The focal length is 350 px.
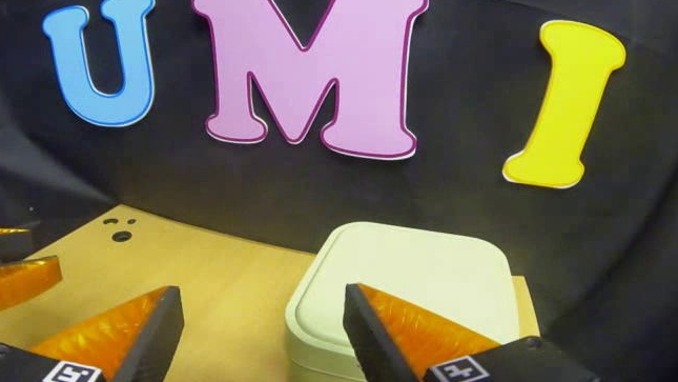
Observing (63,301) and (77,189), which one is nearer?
(63,301)

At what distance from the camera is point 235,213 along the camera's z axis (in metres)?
0.692

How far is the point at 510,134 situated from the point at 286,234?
1.589ft

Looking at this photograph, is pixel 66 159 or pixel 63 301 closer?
pixel 63 301

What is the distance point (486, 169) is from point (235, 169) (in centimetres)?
43.5

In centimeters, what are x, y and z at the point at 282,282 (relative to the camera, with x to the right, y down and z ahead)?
(-10.7, 21.4, 66.1)

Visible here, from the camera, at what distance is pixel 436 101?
1.475ft

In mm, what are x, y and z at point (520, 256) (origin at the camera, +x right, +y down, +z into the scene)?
(386, 161, 618)

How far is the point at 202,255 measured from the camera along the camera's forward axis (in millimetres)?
706

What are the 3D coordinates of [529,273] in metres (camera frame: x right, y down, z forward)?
(0.436, 0.215, 0.647)

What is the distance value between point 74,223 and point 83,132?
35.9 cm

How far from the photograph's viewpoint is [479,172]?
19.90 inches

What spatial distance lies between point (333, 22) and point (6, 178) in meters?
0.984

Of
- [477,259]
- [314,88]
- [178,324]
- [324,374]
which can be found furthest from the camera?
[314,88]

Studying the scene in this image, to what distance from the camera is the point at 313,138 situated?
519 mm

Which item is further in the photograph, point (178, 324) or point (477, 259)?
point (477, 259)

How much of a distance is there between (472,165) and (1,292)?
57.8cm

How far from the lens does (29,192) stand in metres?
0.665

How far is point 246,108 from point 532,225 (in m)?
0.565

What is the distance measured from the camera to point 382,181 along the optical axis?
1.807ft

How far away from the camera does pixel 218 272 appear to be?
660 mm

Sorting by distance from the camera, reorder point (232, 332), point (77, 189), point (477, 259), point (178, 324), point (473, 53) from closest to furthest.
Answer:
point (178, 324)
point (477, 259)
point (473, 53)
point (232, 332)
point (77, 189)

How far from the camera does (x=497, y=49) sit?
389 millimetres
